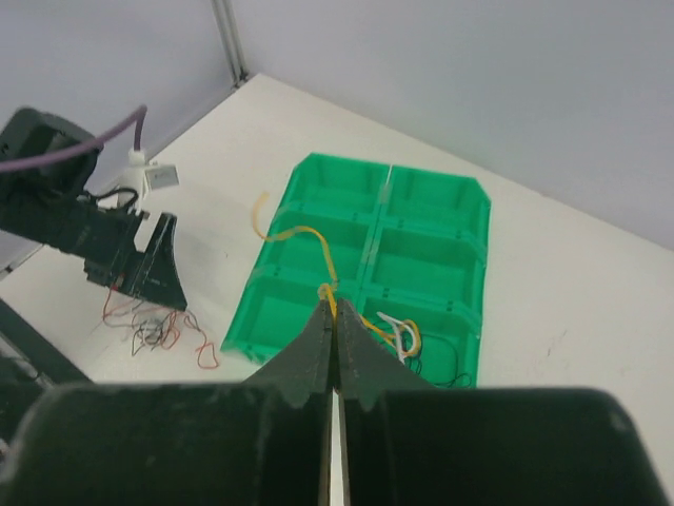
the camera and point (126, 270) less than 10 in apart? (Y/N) N.
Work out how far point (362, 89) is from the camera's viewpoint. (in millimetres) 835 mm.
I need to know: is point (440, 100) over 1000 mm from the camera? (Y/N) N.
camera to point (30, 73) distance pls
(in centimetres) 65.3 cm.
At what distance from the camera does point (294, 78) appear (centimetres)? 92.9 cm.
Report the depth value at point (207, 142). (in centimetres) 86.0 cm.
